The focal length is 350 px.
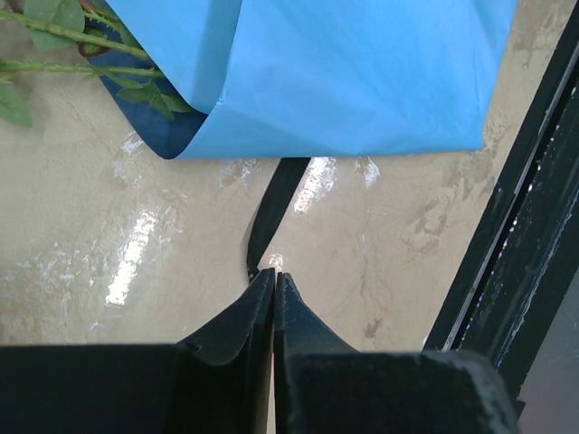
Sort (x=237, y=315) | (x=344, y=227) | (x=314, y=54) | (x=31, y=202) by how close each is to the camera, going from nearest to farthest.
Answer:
(x=237, y=315)
(x=314, y=54)
(x=31, y=202)
(x=344, y=227)

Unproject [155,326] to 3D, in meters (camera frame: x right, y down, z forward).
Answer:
(-0.124, 0.095, 0.310)

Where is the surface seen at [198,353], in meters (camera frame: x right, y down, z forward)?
(-0.018, 0.026, 0.067)

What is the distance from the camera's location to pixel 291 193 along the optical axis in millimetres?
320

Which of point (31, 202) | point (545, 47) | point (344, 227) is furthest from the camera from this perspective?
point (545, 47)

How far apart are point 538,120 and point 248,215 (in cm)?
33.0

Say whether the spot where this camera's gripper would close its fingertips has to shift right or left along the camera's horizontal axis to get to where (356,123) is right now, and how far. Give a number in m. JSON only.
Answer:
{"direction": "right", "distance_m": 0.056}

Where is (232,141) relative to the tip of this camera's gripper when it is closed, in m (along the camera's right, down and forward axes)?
(-0.036, -0.079, 0.100)

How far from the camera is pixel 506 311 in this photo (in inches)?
15.84

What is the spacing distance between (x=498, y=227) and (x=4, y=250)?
467mm

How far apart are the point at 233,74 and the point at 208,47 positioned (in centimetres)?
6.2

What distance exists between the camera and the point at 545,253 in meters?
0.40

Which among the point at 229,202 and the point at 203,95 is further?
the point at 229,202

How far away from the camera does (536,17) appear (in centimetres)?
35.8

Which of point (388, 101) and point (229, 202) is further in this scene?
point (229, 202)

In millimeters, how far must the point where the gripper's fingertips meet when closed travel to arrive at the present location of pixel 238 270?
180

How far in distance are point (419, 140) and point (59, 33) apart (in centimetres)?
28.3

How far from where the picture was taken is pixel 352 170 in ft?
1.09

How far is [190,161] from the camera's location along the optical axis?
11.64 inches

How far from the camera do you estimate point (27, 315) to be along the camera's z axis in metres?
0.28

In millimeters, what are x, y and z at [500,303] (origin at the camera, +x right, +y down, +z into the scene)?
(235, 96, 400)

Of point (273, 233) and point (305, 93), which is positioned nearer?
point (305, 93)

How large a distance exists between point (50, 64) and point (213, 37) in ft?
0.37

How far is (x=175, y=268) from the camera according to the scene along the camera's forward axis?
1.007 feet

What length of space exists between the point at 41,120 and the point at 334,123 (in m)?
0.22

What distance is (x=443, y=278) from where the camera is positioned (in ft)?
1.25

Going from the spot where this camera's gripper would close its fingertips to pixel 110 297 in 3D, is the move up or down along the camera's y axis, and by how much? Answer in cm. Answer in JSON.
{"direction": "down", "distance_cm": 4.1}
